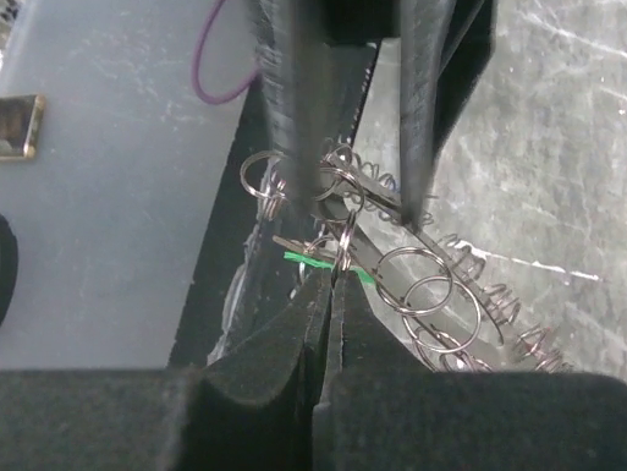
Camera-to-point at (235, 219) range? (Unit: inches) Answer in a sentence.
The scene depth at the point at (235, 219) is 19.5 inches.
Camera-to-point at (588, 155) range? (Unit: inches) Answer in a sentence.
The scene depth at the point at (588, 155) is 14.8 inches.
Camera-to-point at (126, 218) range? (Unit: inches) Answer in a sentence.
The scene depth at the point at (126, 218) is 21.8 inches.
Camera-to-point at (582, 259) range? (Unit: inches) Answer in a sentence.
The scene depth at the point at (582, 259) is 14.5 inches.
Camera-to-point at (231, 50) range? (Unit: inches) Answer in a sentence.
The scene depth at the point at (231, 50) is 20.9 inches.
